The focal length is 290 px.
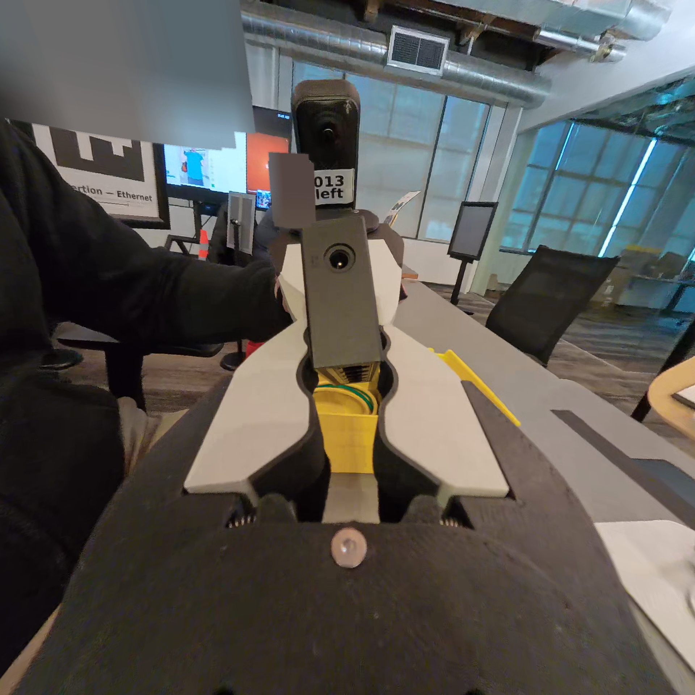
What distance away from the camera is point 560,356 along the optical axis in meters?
2.897

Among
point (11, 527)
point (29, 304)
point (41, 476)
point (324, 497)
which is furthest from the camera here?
point (324, 497)

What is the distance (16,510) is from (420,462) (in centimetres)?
28.0

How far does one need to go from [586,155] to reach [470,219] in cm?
477.6

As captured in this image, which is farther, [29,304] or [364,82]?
[364,82]

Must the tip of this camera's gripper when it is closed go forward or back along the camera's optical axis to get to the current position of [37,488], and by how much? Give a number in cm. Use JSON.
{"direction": "forward", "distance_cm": 6.6}

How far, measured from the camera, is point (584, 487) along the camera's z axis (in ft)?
1.355

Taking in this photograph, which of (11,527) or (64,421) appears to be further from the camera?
(64,421)

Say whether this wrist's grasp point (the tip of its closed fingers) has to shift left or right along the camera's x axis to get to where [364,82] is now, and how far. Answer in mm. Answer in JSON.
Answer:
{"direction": "right", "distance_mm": 239}

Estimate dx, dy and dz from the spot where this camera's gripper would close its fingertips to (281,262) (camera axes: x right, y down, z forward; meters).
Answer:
(-0.043, -0.045, 0.047)

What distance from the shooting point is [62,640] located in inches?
1.66

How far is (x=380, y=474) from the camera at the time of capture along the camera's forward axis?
78 millimetres

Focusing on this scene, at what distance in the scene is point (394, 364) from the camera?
0.325ft

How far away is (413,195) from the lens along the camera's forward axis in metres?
2.087

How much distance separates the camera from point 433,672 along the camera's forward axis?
0.038 metres

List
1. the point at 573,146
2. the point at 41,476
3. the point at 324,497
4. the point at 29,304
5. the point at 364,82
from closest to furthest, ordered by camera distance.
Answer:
1. the point at 41,476
2. the point at 29,304
3. the point at 324,497
4. the point at 364,82
5. the point at 573,146

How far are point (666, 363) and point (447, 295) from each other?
3407 mm

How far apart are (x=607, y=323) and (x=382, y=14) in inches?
200.70

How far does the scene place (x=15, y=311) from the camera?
23.1 cm

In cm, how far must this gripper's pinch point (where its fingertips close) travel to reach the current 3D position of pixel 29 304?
28.9

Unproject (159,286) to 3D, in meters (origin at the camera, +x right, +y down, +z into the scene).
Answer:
(-0.234, -0.076, 0.363)

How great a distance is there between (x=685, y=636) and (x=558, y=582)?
40.3cm

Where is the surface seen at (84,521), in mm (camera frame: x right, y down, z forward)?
(-219, 145, 243)

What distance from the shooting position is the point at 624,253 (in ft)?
16.310

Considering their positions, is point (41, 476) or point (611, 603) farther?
point (41, 476)

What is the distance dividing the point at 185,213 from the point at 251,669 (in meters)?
4.369

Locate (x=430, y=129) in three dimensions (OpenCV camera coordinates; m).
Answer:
(1.266, -3.319, 4.445)
